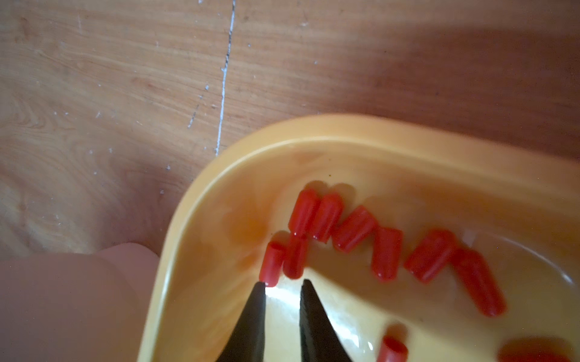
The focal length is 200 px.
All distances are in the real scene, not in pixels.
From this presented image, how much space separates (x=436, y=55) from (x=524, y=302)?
10.3 cm

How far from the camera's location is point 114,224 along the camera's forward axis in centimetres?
17.3

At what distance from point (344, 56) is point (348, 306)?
124 mm

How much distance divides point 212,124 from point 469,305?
0.163 metres

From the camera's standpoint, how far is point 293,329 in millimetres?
119

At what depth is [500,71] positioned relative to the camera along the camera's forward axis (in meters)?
0.085

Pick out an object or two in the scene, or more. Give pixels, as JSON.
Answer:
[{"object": "yellow tray", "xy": [345, 128]}]

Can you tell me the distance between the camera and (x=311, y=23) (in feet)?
0.370

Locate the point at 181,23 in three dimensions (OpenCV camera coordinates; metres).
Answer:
(-0.072, -0.100, 0.143)

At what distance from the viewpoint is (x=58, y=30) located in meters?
0.192

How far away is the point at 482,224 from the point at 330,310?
81 millimetres

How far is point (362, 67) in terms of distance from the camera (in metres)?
0.104

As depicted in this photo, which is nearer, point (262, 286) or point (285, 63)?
point (262, 286)

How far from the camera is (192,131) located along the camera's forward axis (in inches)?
5.60

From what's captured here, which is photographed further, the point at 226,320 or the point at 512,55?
the point at 226,320

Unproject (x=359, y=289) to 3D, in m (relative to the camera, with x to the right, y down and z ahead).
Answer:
(0.040, 0.055, 0.105)

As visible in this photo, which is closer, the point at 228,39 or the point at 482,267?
the point at 482,267

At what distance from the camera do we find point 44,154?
0.676ft
